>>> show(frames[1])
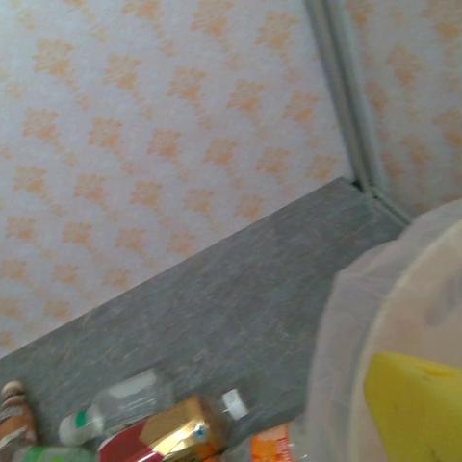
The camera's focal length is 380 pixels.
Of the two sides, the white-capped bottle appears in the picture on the left.
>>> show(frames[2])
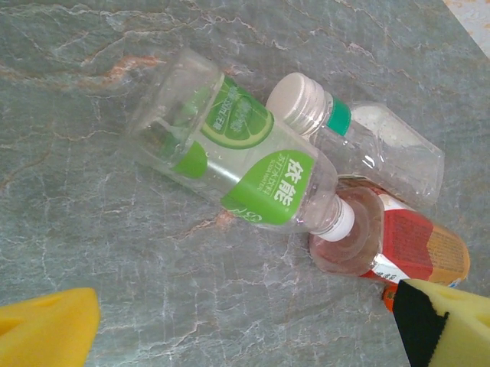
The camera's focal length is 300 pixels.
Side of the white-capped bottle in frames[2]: right.
